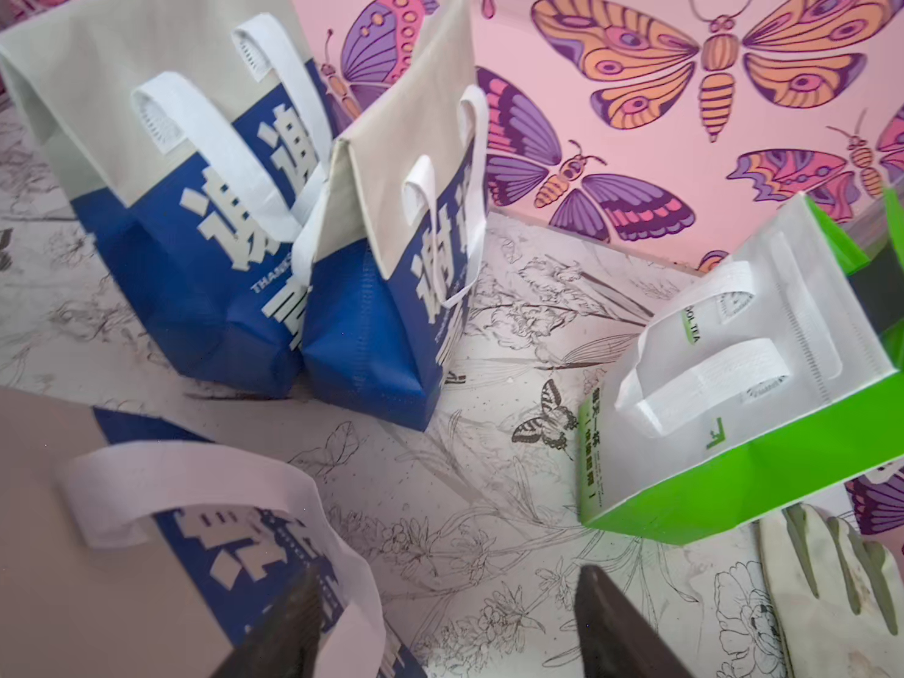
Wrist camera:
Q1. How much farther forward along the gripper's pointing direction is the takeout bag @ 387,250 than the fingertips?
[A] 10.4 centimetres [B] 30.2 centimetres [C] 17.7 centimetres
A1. C

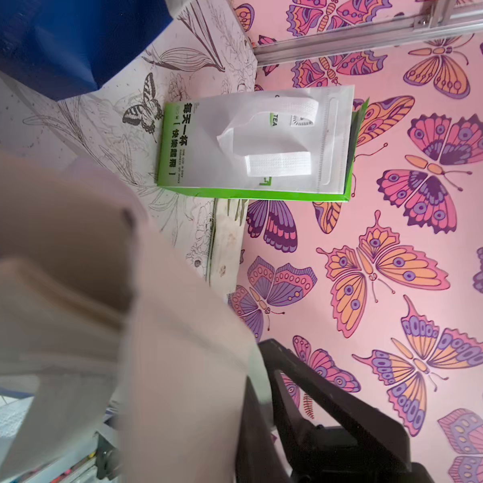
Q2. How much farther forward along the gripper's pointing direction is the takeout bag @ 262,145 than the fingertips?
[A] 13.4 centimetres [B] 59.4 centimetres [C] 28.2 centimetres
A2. C

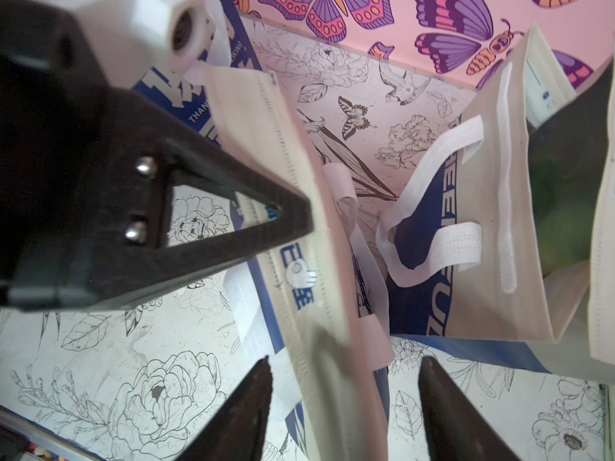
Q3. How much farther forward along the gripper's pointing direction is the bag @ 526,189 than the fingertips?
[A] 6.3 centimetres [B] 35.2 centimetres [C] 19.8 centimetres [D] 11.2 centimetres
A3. A

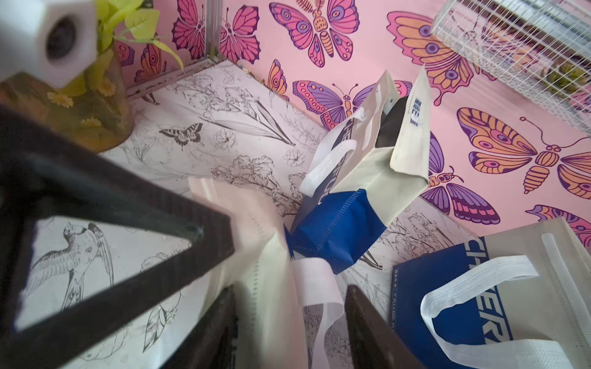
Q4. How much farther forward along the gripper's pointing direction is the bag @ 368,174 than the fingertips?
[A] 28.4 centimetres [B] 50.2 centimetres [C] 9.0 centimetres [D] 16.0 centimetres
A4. D

